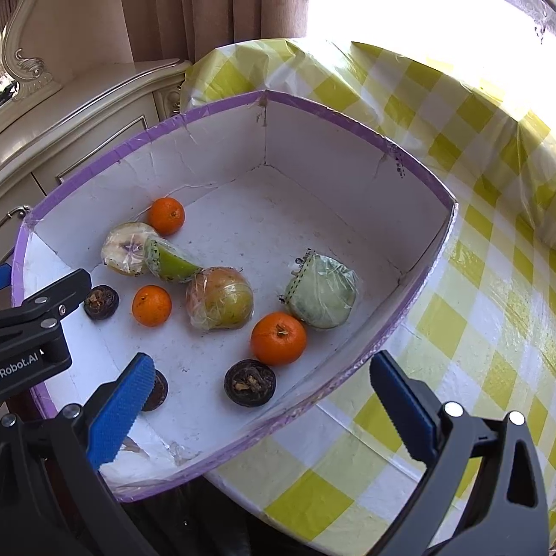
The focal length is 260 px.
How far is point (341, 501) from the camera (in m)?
0.16
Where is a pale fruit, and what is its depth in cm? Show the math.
Position in the image: (220, 298)
Opposite edges: (186, 300), (253, 295)
Span in the image = √((253 - 186)² + (300 - 295)²) = 67 px
Actual span ≈ 6.0 cm
Depth = focal length · actual span / span in the image = 260 · 6.0 / 67 = 23.3 cm
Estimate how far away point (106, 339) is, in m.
0.23
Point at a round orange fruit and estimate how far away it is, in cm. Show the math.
Position in the image: (279, 336)
Opposite edges: (250, 338), (306, 338)
Span in the image = 306 - 250 = 56 px
Actual span ≈ 4.4 cm
Depth = focal length · actual span / span in the image = 260 · 4.4 / 56 = 20.4 cm
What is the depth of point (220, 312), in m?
0.22
